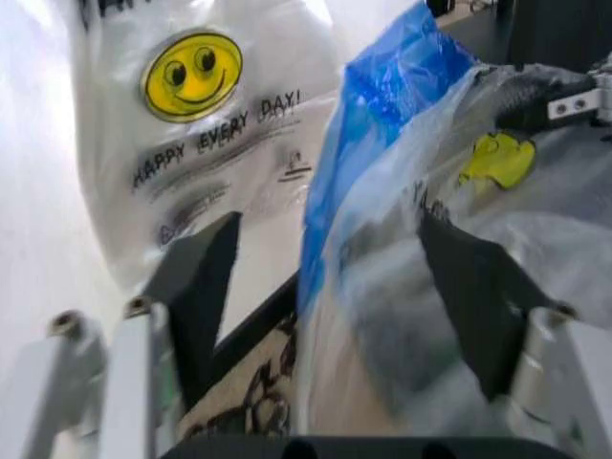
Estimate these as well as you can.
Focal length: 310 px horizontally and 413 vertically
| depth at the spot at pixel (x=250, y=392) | 493 millimeters |
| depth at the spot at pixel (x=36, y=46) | 278 millimeters |
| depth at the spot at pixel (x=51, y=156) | 305 millimeters |
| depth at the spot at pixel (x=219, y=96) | 357 millimeters |
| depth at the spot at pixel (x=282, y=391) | 481 millimeters |
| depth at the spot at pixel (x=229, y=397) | 496 millimeters |
